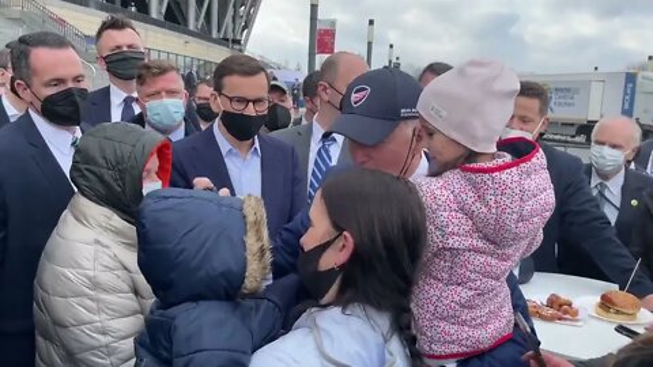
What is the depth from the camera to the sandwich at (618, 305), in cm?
273.4
